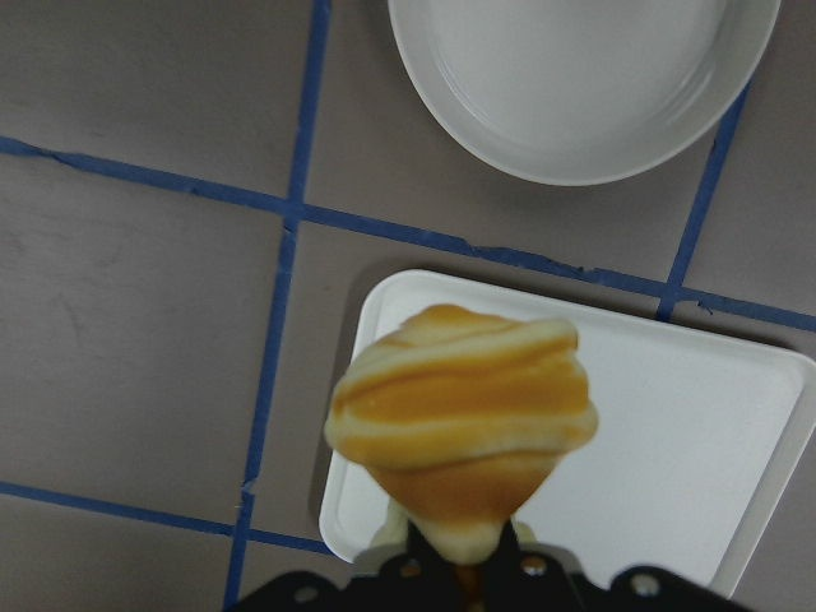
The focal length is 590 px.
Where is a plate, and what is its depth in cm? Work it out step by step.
Pixel: (562, 92)
Edge pixels: (418, 92), (738, 92)
Span in the image = 738 − 418 = 320 px
Actual span ≈ 17.9 cm
Depth = focal length × actual span / span in the image = 590 × 17.9 / 320 = 33.0 cm
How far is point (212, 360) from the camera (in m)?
0.398
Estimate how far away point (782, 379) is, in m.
0.404
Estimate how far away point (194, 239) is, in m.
0.374
